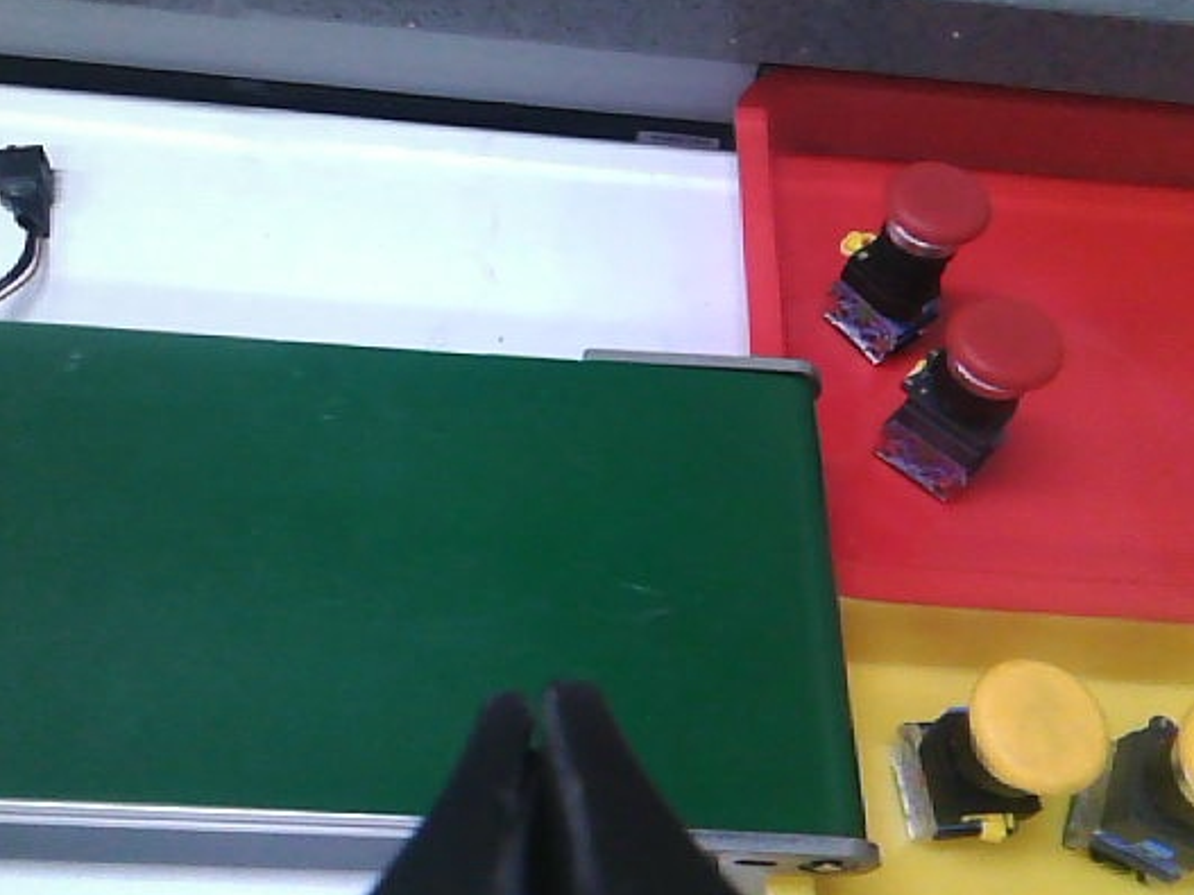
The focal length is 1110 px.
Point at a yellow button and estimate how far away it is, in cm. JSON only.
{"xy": [1036, 726], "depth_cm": 30.1}
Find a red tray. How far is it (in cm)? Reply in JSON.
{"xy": [1118, 504], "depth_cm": 42.4}
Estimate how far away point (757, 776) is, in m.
0.300
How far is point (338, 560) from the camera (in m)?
0.322
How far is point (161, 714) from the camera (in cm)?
29.6
